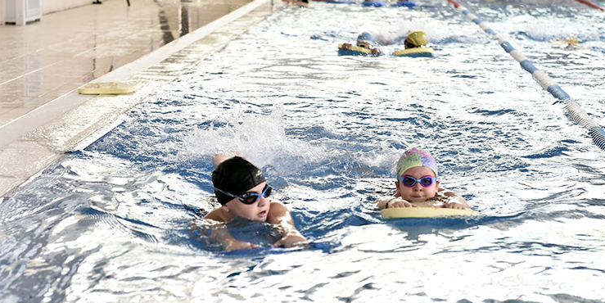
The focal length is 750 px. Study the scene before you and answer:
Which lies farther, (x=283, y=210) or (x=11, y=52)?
(x=11, y=52)

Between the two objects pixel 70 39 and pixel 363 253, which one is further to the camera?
pixel 70 39

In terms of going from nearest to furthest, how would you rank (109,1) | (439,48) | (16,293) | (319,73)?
(16,293) < (319,73) < (439,48) < (109,1)

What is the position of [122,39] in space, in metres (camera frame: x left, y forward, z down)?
(2.24, 9.40, -1.39)

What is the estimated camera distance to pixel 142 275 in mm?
2644

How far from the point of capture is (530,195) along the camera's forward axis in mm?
3678

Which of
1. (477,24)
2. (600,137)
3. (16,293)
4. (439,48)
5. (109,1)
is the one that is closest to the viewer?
(16,293)

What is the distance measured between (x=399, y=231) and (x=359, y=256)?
34 cm

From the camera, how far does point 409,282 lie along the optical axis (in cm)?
266

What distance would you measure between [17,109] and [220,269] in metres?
3.10

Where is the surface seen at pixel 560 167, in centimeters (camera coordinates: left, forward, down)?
(-145, 417, 9)

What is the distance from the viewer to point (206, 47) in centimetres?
872

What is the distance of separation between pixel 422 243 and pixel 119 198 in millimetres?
1422

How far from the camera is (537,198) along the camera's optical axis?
3.62 metres

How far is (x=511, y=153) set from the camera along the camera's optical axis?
4473mm

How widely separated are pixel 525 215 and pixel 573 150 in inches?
54.9

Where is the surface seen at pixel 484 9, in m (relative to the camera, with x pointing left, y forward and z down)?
(-3.59, 14.73, -2.80)

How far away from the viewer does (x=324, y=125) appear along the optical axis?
515 centimetres

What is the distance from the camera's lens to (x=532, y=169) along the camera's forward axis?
4155 mm

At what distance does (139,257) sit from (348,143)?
2118 mm

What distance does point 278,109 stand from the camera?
5.50 metres

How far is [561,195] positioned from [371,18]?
9507 mm

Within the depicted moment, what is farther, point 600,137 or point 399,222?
point 600,137
